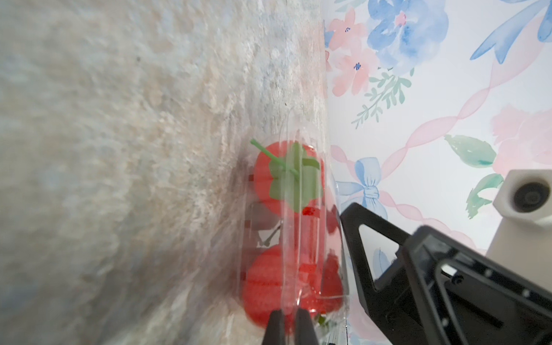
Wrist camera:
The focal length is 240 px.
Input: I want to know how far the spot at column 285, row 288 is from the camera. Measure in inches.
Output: about 4.1in
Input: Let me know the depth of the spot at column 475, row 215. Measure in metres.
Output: about 0.457m
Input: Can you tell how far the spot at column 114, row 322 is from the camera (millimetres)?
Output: about 65mm
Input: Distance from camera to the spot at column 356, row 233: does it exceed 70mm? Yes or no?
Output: yes
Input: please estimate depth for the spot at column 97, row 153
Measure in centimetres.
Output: about 6.4cm
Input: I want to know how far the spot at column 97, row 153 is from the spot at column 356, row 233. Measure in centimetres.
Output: about 14.9cm
